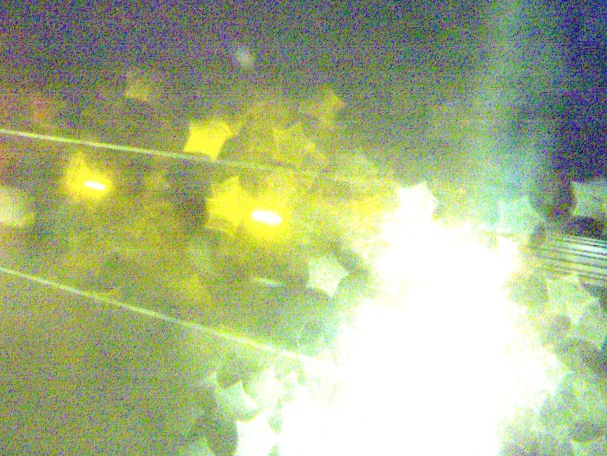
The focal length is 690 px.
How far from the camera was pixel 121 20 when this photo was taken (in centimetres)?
874

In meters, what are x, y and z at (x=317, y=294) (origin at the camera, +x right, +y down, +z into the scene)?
(0.14, 0.64, 7.19)

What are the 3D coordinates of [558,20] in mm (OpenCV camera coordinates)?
(2259, -1762, 6056)

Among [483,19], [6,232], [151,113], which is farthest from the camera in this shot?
[6,232]

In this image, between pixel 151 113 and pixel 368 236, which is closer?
pixel 368 236

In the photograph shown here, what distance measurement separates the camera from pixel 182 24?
8.22 meters

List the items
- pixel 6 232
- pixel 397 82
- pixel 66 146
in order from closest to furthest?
pixel 397 82 → pixel 66 146 → pixel 6 232

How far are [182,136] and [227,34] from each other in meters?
1.29

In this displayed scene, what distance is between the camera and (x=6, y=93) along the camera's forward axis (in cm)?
979

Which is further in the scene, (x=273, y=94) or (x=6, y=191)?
(x=6, y=191)

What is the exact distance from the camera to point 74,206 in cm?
906

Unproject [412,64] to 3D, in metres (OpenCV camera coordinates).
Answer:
(1.08, -1.53, 6.72)

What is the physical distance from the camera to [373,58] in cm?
692

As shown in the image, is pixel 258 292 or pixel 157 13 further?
pixel 157 13

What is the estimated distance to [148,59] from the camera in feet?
27.8

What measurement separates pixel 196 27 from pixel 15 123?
11.0 feet

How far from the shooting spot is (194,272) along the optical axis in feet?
26.7

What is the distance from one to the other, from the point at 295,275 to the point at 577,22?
363 cm

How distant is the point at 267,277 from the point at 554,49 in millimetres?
3697

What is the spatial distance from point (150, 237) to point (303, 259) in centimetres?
220

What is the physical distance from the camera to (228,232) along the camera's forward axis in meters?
7.82

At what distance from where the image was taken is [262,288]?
7.65 metres

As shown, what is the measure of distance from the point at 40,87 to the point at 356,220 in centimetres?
515
